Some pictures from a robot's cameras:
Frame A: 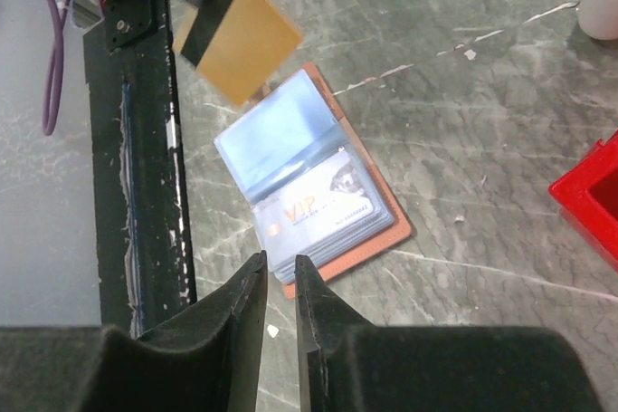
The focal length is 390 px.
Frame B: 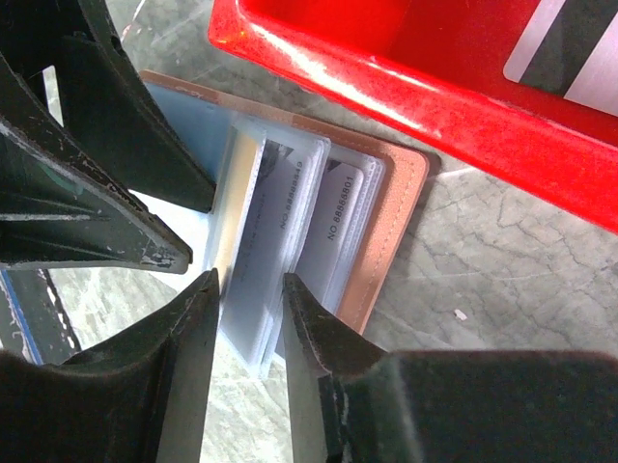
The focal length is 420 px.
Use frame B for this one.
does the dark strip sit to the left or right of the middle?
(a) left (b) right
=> b
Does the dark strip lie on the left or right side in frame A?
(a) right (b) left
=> b
